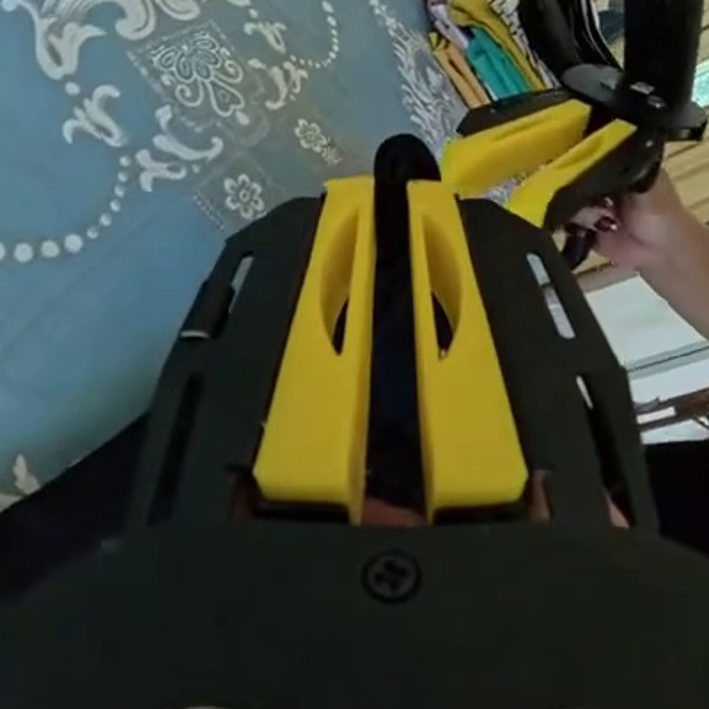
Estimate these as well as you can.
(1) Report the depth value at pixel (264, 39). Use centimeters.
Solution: ~43.8 centimeters
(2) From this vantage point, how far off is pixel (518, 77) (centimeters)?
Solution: ~72.0 centimeters
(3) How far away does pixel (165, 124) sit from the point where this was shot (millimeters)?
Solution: ~340 millimeters
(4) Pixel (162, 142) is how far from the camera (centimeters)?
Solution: ~33.7 centimeters
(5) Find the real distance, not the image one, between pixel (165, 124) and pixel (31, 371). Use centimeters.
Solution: ~20.8 centimeters
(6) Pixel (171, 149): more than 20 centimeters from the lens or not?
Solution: Yes
